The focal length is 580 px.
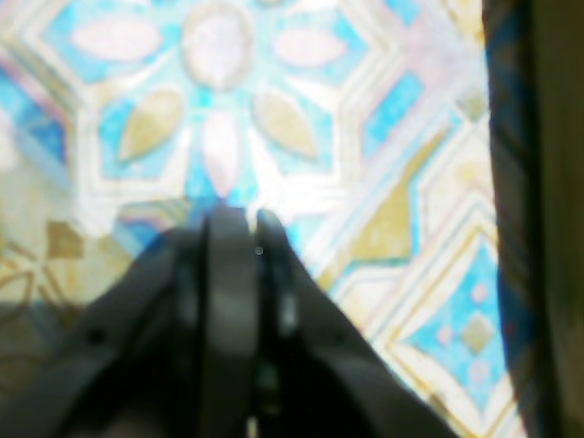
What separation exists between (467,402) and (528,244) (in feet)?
0.137

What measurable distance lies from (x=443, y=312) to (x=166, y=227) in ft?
0.227

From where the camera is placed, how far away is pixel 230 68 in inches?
4.99

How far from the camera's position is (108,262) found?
11.6cm

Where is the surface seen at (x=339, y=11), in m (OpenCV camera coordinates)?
(0.010, -0.045, 0.136)

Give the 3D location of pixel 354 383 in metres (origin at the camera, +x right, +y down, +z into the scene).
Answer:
(0.008, 0.022, 0.076)

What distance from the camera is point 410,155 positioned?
141 mm

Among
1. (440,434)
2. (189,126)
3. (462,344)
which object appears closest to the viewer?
(440,434)

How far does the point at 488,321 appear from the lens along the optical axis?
5.76 inches

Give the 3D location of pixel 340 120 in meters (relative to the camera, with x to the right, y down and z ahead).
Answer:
(0.010, -0.021, 0.135)

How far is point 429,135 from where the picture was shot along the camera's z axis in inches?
5.63

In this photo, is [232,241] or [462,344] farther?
[462,344]

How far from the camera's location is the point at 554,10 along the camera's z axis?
0.458ft

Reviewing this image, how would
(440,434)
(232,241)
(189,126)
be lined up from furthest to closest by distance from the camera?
1. (189,126)
2. (232,241)
3. (440,434)

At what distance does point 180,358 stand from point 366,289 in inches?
2.28

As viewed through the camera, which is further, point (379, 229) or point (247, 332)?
point (379, 229)

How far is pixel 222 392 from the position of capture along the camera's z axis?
0.091 metres

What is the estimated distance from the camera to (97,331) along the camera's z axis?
82 millimetres

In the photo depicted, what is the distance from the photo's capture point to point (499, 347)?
0.147m

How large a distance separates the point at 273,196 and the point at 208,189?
14 mm

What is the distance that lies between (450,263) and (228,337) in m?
0.073

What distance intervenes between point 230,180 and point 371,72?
0.136 ft
